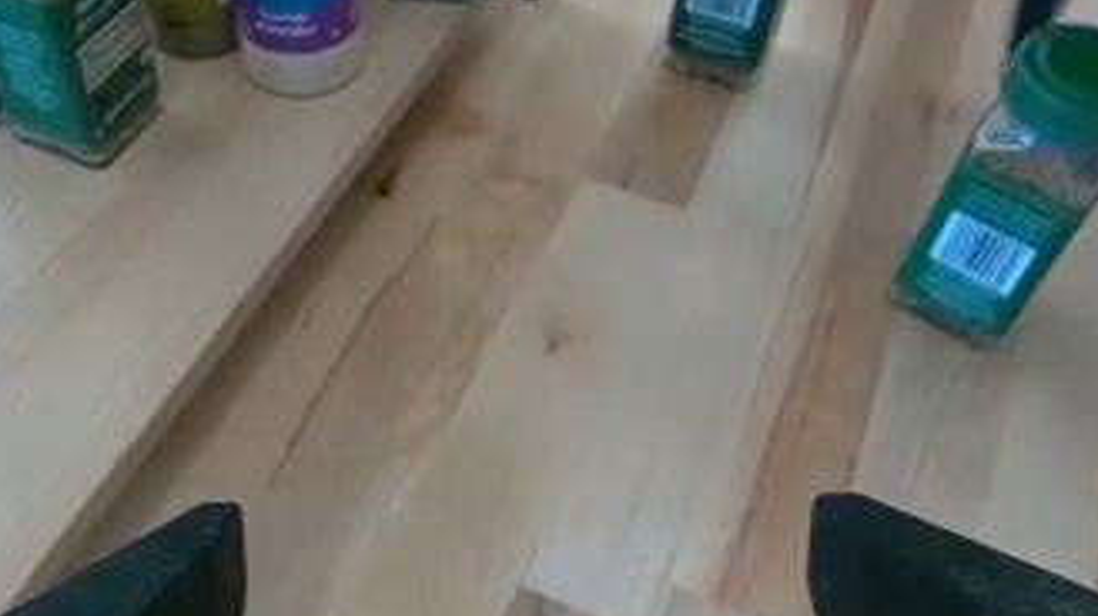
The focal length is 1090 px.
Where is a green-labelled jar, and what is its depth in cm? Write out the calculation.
Pixel: (1089, 85)
Opposite edges: (968, 147), (1086, 210)
Apparent span = √((1086 - 968)² + (210 - 147)²) = 134 px
Actual span ≈ 4.0 cm
Distance from the camera = focal length × actual span / apparent span = 1090 × 4.0 / 134 = 32.5 cm
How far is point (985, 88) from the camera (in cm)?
48.3
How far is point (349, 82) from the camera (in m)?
0.416
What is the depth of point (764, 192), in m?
0.443
